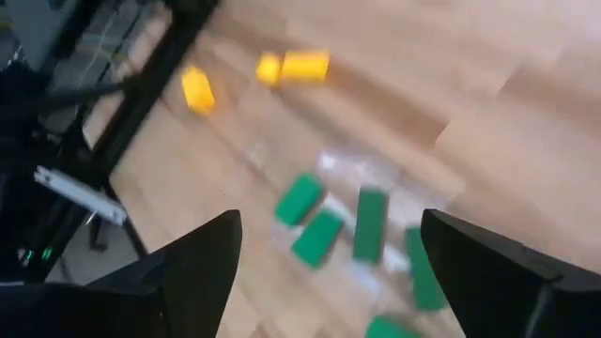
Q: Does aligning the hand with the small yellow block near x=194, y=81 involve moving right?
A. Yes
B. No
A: B
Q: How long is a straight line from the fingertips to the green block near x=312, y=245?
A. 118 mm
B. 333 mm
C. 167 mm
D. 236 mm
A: D
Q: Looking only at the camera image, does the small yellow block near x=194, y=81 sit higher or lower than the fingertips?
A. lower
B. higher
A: B
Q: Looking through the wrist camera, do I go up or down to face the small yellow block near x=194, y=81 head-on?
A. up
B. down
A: A
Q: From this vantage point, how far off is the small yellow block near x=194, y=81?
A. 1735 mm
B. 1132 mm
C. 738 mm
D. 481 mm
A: D
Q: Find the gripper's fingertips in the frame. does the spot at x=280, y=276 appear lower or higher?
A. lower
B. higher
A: A
